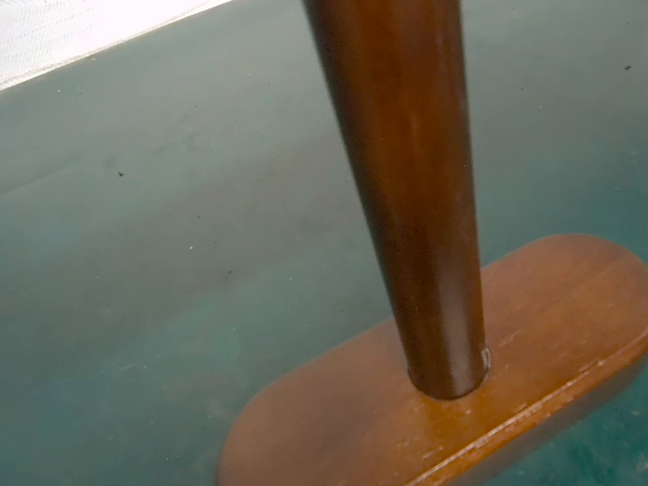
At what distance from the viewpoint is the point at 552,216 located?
0.153m

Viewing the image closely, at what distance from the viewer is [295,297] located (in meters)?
0.164

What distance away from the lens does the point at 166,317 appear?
17.6cm

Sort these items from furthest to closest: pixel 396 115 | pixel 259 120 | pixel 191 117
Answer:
pixel 191 117
pixel 259 120
pixel 396 115

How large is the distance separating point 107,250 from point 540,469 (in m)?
0.187

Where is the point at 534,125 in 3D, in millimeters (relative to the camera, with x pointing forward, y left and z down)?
(191, -90, -47)

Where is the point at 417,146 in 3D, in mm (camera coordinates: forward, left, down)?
(65, -13, -12)

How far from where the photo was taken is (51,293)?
0.674 ft

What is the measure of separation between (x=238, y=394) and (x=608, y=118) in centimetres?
17.4

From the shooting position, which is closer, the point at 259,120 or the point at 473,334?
the point at 473,334

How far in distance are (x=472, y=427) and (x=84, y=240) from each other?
0.623ft

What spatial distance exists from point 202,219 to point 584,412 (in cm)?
16.4

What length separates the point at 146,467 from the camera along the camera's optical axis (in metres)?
0.136

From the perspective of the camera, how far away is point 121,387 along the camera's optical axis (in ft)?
0.524

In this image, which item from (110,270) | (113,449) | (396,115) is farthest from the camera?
(110,270)

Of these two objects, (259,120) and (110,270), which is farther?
(259,120)

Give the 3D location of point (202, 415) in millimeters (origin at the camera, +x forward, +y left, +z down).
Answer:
(142, 35, 49)

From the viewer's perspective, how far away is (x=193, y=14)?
404mm

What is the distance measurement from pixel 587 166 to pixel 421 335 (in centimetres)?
11.9

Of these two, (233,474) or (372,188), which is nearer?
(372,188)

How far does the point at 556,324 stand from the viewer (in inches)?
4.24

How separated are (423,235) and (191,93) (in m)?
0.259

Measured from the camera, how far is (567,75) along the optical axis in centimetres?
21.0
